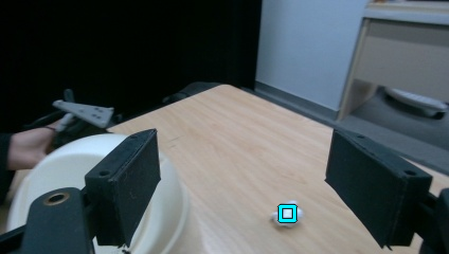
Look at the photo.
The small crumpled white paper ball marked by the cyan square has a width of 37 mm.
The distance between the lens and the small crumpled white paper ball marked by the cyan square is 318 mm.
